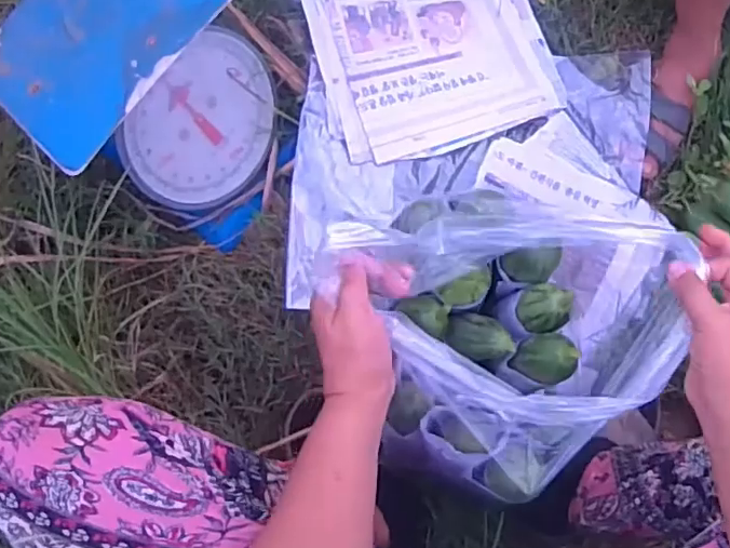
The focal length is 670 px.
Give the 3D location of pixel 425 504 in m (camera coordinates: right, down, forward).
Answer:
(0.050, 0.235, 0.653)

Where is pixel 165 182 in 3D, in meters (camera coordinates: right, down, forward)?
(-0.241, -0.099, 0.759)

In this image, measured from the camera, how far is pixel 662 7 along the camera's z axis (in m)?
0.863

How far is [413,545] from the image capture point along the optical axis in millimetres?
612

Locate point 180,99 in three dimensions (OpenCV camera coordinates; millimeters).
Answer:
(-227, -193, 747)

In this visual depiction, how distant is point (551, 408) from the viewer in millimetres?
465

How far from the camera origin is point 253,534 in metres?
0.435

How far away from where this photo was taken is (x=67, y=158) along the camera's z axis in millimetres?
599

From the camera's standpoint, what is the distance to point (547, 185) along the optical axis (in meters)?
0.788

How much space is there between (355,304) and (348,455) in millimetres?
105

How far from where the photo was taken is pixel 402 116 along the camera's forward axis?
2.612 feet

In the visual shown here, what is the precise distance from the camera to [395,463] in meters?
0.667

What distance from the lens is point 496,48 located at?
83.0 cm
